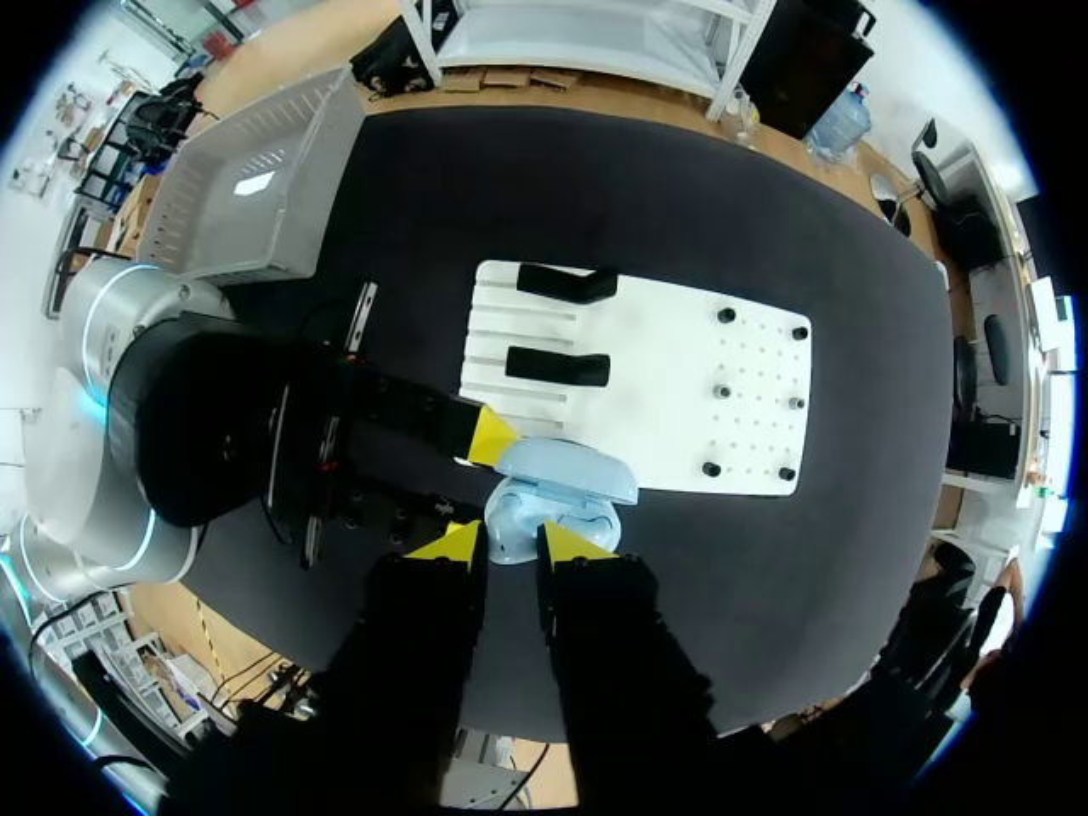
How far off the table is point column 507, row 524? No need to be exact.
156mm
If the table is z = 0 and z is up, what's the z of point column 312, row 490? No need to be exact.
144mm
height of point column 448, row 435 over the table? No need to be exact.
142mm
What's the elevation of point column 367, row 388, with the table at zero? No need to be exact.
143mm
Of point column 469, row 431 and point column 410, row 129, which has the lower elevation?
point column 410, row 129
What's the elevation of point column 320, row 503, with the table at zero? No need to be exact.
143mm
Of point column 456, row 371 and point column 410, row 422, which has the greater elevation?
point column 410, row 422
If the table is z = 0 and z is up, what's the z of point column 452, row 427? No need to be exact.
142mm
